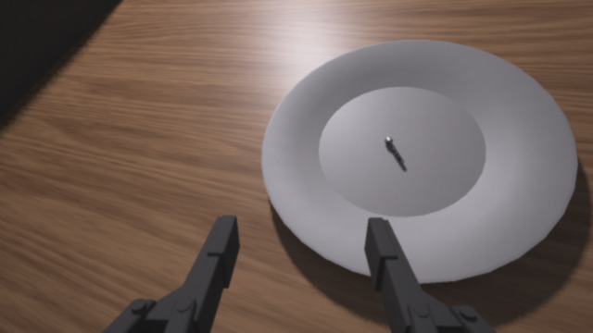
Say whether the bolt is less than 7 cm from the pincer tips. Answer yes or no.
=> No
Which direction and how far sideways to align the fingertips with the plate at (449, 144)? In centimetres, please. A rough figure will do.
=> It comes to 14 cm to the right.
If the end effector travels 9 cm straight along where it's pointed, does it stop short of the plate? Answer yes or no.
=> Yes
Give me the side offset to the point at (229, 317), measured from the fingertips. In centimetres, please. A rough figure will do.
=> 6 cm to the left to line up with the point at (229, 317).
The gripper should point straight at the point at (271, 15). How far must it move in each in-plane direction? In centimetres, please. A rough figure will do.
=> 5 cm to the left and 10 cm up in the tool frame.
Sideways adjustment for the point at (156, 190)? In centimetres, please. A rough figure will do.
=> Looks like 17 cm to the left.
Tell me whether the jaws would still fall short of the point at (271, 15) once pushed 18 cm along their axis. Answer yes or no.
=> Yes
